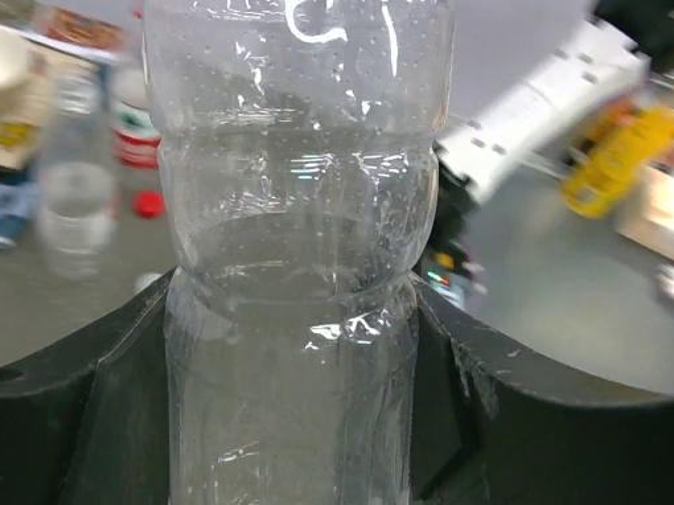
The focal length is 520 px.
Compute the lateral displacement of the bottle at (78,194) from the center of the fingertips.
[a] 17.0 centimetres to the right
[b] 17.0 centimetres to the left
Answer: b
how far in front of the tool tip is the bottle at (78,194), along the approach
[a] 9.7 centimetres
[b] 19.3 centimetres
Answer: b
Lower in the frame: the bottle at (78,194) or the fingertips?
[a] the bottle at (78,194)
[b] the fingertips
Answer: b
